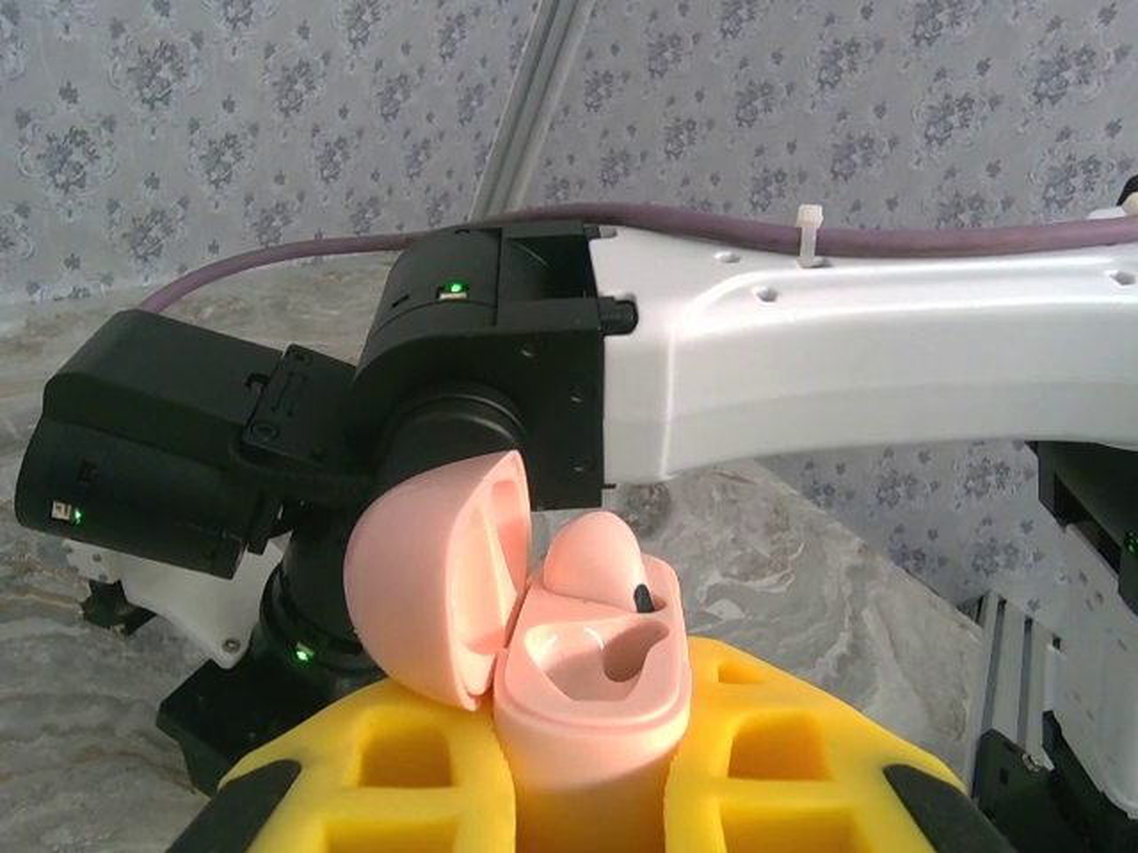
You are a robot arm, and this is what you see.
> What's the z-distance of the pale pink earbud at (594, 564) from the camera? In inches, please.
Around 3 inches.
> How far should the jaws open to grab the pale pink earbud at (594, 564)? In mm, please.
12 millimetres
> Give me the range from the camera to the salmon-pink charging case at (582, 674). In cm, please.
The depth is 8 centimetres.
